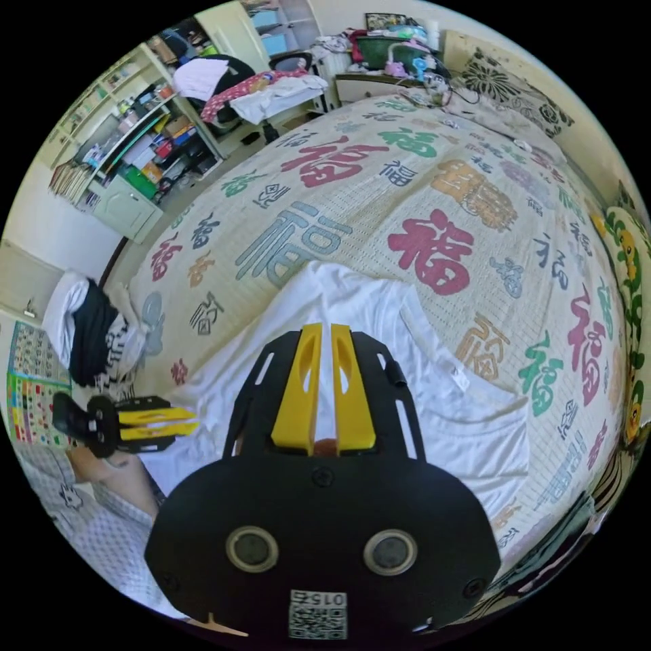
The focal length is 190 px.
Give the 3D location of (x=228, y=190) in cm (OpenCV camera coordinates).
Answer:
(-23.3, -33.9, 35.6)

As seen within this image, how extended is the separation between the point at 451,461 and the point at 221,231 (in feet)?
1.771

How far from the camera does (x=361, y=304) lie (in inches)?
9.39

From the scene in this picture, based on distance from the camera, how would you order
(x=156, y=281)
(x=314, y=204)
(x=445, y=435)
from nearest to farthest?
(x=445, y=435), (x=314, y=204), (x=156, y=281)

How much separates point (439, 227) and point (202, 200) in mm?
552

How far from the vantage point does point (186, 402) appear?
26.4cm

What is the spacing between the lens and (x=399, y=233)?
247mm

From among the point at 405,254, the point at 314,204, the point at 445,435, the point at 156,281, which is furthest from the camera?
the point at 156,281

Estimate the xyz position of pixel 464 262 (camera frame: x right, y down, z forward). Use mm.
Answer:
(205, -98, 223)

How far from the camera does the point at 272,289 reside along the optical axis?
26.8 cm

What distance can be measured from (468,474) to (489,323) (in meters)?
0.205

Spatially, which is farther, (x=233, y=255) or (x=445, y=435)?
(x=233, y=255)

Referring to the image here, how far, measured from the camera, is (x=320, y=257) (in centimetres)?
26.4

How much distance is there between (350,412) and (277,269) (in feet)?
0.829

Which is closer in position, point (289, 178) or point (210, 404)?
point (210, 404)

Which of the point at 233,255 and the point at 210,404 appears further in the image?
the point at 233,255

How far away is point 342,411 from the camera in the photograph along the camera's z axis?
68 mm

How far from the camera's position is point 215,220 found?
0.336 metres

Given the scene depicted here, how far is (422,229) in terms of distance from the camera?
0.242 m

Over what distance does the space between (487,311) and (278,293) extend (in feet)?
0.972

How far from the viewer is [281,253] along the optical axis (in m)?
0.279

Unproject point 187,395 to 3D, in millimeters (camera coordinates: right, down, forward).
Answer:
(-234, 112, 265)

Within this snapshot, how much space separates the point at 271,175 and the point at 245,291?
29.4 cm
